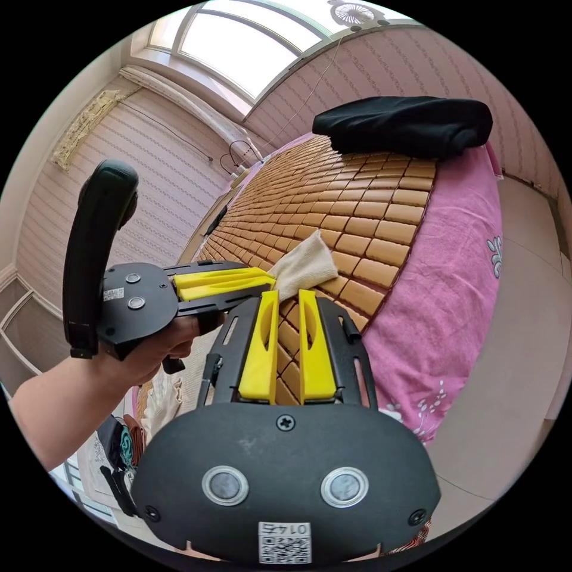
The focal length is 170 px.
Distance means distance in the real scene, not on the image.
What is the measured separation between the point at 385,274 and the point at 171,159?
2.02 meters

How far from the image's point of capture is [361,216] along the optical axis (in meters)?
0.17

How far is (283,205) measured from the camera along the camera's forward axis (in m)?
0.31

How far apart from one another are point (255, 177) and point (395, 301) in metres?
0.80

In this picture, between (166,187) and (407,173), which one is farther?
(166,187)

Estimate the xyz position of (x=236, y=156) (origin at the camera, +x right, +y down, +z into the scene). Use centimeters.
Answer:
(-50.9, -132.7, 127.7)

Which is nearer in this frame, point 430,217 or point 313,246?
point 430,217

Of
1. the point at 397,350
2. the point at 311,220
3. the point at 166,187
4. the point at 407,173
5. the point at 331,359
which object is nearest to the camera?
the point at 331,359

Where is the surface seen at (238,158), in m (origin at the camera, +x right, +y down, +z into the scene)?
(-0.490, -1.299, 1.287)

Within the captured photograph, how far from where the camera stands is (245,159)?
1.25 metres

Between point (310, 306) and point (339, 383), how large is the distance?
0.05 meters

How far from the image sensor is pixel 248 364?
69mm

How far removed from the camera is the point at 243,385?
61 mm

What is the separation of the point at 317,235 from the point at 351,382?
0.17 metres

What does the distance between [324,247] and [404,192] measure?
113 mm

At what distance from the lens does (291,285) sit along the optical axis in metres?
0.18

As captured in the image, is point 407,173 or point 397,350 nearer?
point 397,350

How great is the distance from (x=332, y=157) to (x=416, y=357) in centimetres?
38.3

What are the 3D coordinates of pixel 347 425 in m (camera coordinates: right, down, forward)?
(0.019, 0.043, 0.041)

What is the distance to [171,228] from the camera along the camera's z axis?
1376mm

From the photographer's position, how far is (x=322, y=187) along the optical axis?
0.805 feet

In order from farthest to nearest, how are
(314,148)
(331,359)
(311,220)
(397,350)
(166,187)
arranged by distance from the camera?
(166,187)
(314,148)
(311,220)
(397,350)
(331,359)

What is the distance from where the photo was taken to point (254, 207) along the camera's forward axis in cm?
44.0
